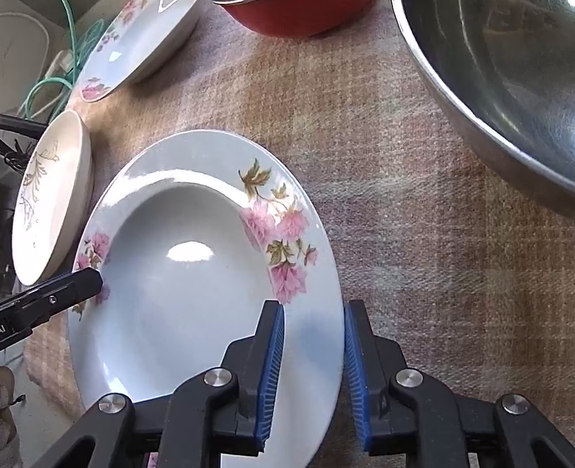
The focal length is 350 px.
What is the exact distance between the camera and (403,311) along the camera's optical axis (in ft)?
0.438

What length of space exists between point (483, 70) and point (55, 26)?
75.9 centimetres

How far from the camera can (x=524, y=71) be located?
0.287 ft

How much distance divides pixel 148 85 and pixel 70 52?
1.061ft

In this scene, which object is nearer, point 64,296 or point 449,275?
point 449,275

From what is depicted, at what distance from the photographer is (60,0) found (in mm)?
438

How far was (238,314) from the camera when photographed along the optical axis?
164 millimetres

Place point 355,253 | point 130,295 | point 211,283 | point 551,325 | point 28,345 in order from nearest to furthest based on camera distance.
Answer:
1. point 551,325
2. point 355,253
3. point 211,283
4. point 130,295
5. point 28,345

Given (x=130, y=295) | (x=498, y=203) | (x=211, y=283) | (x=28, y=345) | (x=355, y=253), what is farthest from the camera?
(x=28, y=345)

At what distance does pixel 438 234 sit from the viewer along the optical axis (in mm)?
132

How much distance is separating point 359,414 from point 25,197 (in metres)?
0.433

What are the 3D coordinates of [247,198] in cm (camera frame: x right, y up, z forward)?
(-1.8, 1.6, 15.5)

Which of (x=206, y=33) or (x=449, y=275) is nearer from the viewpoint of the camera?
(x=449, y=275)

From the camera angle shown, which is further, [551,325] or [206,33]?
[206,33]

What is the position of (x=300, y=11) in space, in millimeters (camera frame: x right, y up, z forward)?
(5, 112, 152)

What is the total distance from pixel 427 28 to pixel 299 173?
0.099 metres

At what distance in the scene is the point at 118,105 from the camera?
0.293 metres

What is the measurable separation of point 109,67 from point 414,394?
0.377 meters

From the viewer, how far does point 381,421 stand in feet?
0.220

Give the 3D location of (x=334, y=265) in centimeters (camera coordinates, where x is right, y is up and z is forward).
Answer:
(1.7, -1.1, 12.4)

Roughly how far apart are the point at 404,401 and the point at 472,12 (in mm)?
126

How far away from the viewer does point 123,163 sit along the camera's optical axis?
0.853ft

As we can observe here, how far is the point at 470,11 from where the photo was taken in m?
0.093
